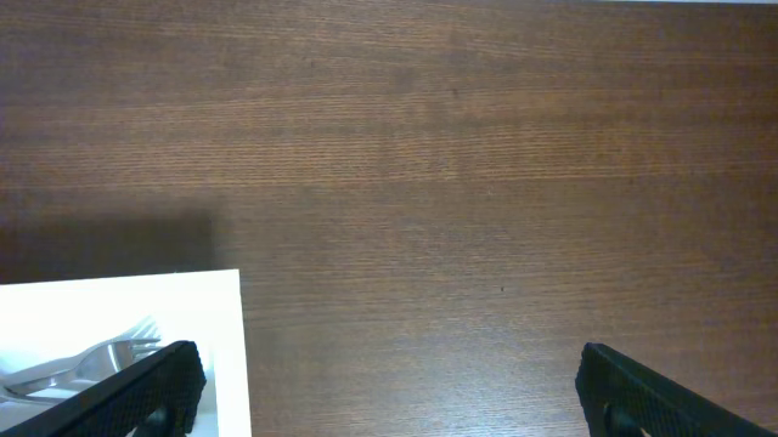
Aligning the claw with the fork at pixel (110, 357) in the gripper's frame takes 7.5 in to the left and 5.1 in down.
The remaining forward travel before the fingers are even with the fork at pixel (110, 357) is 5.2 in.
